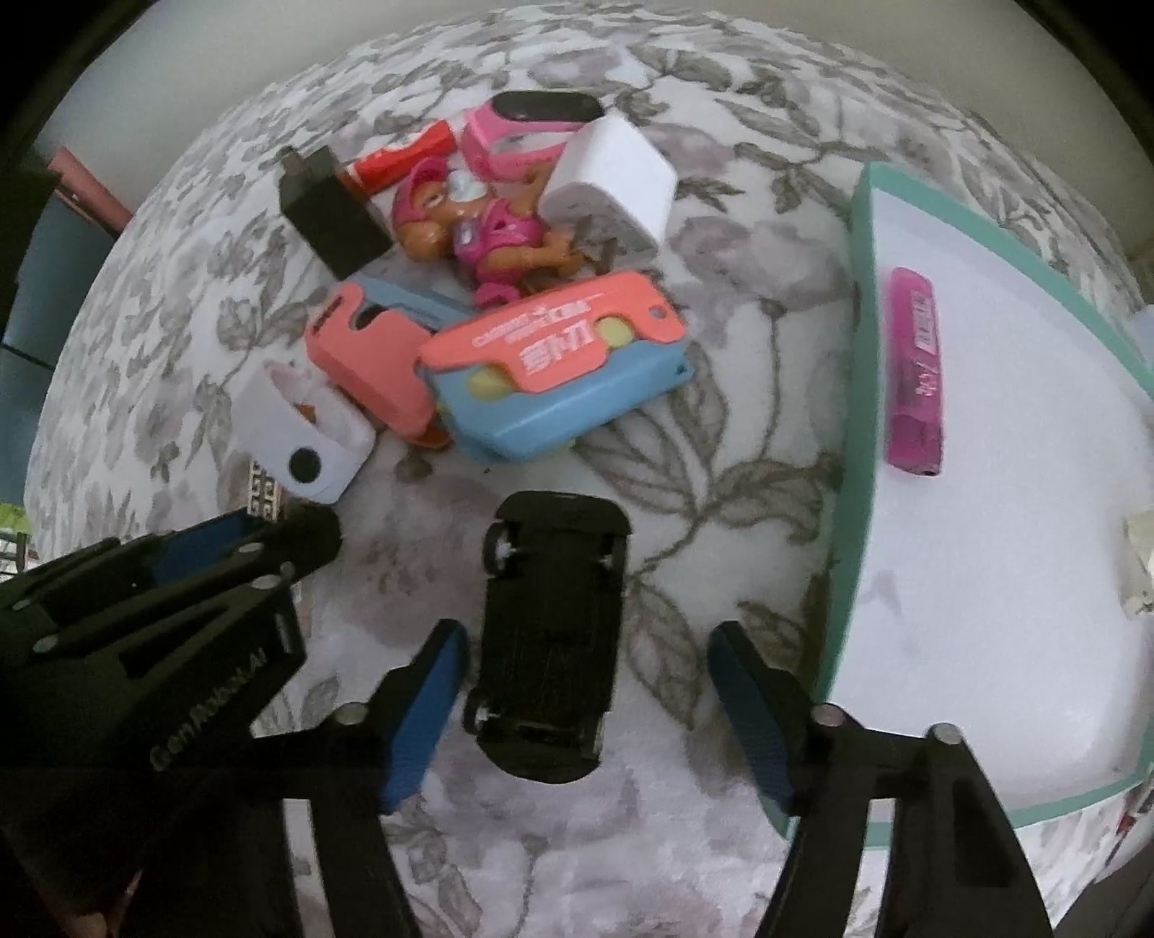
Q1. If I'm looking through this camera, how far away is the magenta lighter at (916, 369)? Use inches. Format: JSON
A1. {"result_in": 4.4}

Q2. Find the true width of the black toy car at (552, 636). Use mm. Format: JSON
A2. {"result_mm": 34}

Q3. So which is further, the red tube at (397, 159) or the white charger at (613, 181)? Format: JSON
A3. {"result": "red tube"}

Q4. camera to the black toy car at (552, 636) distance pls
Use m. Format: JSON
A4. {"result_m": 0.102}

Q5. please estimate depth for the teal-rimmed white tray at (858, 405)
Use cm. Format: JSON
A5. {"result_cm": 11.6}

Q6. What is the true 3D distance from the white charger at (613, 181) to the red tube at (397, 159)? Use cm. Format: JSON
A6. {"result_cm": 13.1}

